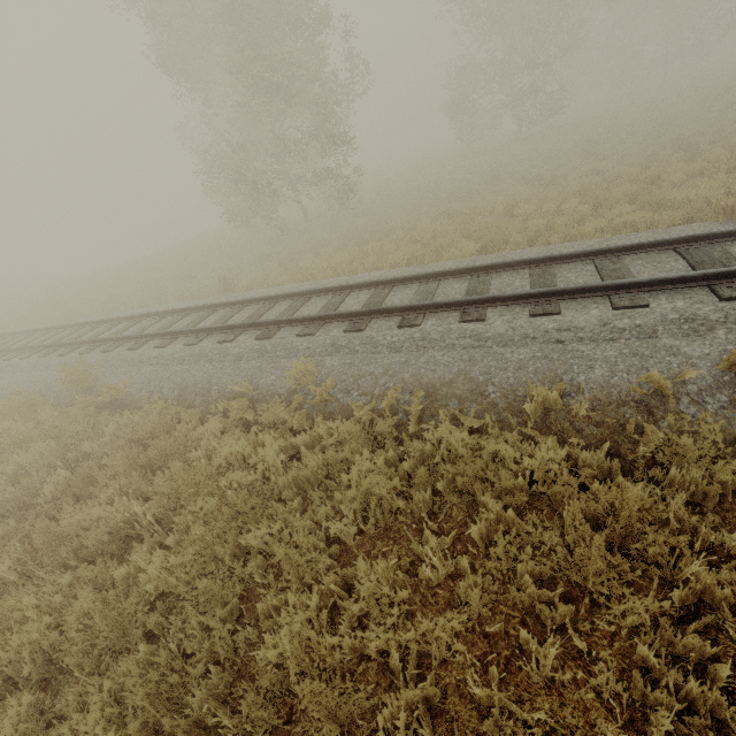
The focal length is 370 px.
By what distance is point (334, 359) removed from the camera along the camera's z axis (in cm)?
656

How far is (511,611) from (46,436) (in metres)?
9.40

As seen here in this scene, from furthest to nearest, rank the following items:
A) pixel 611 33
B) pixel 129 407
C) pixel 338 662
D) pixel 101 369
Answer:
pixel 611 33, pixel 101 369, pixel 129 407, pixel 338 662

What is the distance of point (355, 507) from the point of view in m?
4.06

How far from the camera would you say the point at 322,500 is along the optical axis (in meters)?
4.64

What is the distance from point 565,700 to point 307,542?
2.48 m

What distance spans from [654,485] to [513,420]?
1.48 metres

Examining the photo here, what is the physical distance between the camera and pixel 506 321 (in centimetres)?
576

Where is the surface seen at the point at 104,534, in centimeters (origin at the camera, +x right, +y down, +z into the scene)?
(-334, 210, 466)

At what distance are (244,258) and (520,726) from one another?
18.9m

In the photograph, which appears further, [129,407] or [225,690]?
[129,407]

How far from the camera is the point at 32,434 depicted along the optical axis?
779 cm

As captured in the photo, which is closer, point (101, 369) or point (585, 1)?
point (101, 369)

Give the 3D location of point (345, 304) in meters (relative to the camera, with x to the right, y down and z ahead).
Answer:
(-0.50, -1.43, 8.27)

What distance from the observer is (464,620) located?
3059 millimetres

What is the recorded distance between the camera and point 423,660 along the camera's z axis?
3.01 m

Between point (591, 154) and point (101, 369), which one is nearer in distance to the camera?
point (101, 369)

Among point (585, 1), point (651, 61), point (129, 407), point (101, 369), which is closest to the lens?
point (129, 407)

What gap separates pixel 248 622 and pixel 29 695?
1.99m
